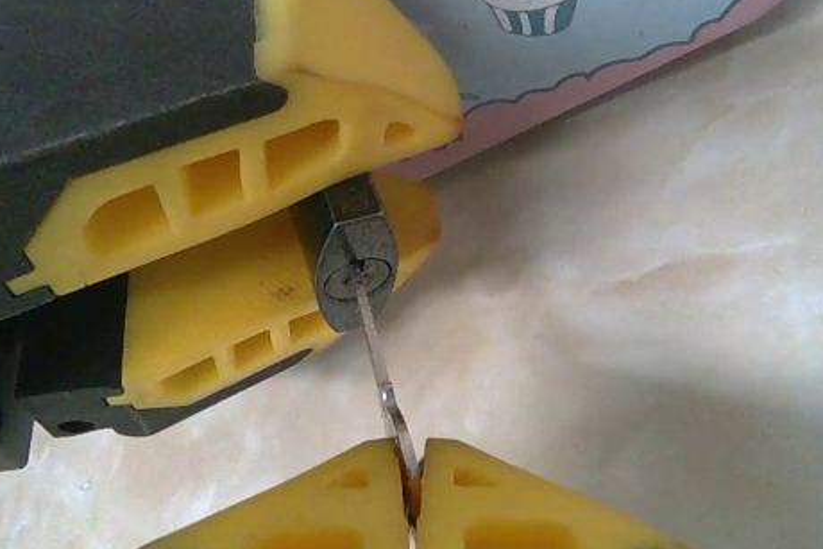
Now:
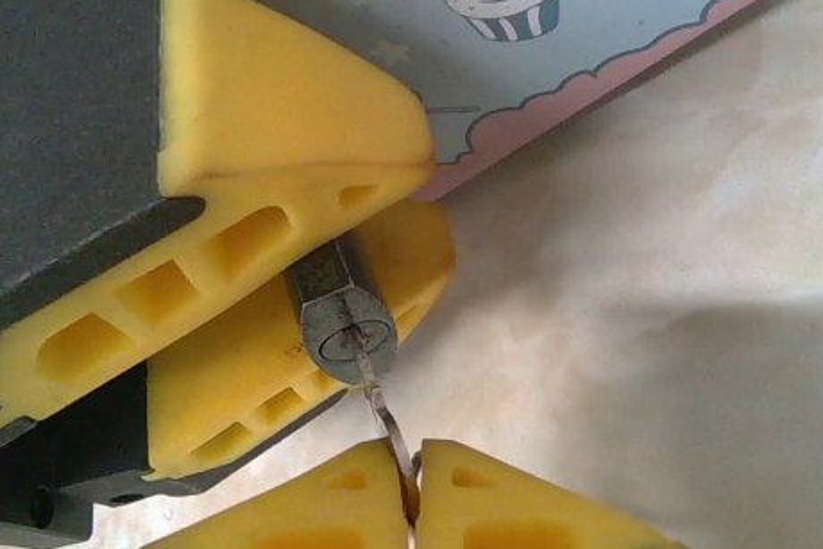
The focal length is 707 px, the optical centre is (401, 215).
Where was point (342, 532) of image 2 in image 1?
on the gripper
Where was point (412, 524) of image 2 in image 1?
on the gripper
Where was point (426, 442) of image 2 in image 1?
on the gripper
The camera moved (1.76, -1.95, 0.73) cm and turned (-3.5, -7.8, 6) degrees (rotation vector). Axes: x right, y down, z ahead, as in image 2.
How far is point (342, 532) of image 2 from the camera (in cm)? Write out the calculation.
Match in image 1: it moves with the camera, so can't triangulate
Depth ≈ 7.0 cm
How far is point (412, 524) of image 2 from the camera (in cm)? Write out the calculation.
Match in image 1: it moves with the camera, so can't triangulate
Depth ≈ 7.1 cm
